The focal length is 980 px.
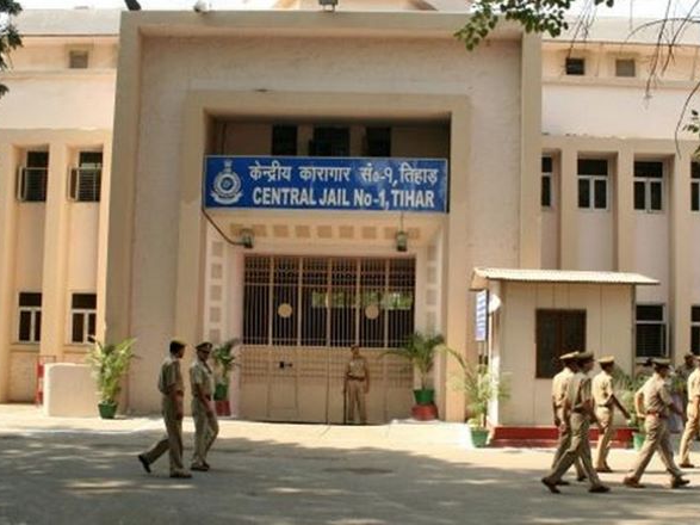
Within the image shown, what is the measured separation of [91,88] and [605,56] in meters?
15.8

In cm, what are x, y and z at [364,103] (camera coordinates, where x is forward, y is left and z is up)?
(1912, -28, 311)

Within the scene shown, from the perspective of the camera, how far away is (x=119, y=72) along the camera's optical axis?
19231 millimetres

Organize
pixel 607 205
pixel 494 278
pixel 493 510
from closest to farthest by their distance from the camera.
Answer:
pixel 493 510, pixel 494 278, pixel 607 205

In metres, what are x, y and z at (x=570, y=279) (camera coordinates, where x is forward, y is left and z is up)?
(15.29, -3.45, -0.27)

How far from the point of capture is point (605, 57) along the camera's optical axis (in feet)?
98.8

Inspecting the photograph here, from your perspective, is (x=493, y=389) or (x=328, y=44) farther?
(x=328, y=44)

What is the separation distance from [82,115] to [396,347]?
30.1 ft

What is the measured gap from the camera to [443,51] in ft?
63.8

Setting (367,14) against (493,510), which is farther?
(367,14)

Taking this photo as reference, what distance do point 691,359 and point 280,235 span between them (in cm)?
829

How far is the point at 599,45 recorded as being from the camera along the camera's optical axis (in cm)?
2944

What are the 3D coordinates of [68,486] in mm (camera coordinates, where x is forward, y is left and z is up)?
(10610, 3035, -2411)

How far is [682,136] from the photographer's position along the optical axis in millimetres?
22093

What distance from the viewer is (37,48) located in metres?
31.1

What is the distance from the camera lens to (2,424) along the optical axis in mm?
17235

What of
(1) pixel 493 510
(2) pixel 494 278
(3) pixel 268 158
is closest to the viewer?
(1) pixel 493 510

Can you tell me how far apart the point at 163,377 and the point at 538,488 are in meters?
4.56

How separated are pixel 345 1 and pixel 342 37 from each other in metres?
4.63

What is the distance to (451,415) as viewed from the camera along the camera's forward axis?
60.0ft

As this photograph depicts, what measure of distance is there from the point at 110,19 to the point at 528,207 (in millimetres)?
19887

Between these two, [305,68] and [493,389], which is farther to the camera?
[305,68]

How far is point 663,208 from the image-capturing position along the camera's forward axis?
73.0ft
